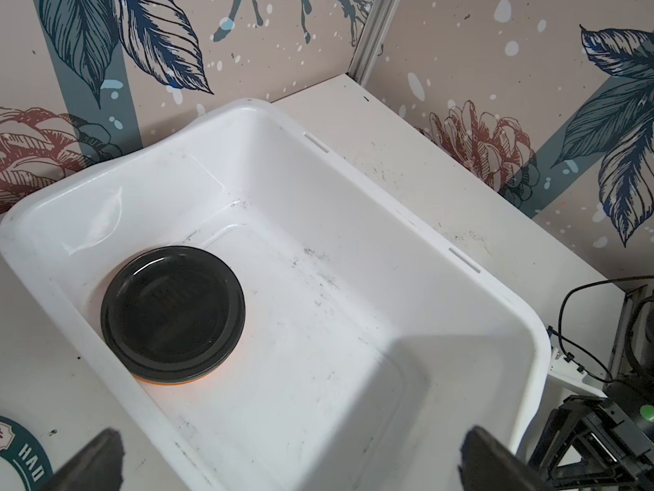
Length of the straight line joining the surface at <124, 80> and the surface at <429, 400>? A rough figure will do.
Answer: 551 millimetres
By what amount is the surface at <444, 109> deeper than the surface at <429, 400>? A rough figure will do.
Answer: 359 millimetres
How far from the surface at <116, 230> is the surface at <266, 27>? A rough figure will do.
Answer: 418 millimetres
Camera-to-surface at <124, 80> range? A rough figure will do.
Answer: 438 millimetres
What distance separates the surface at <340, 278> from the camera? A rough figure will do.
Answer: 485 millimetres
Estimate depth: the surface at <507, 400>. A rough figure will do.
Answer: 335 millimetres
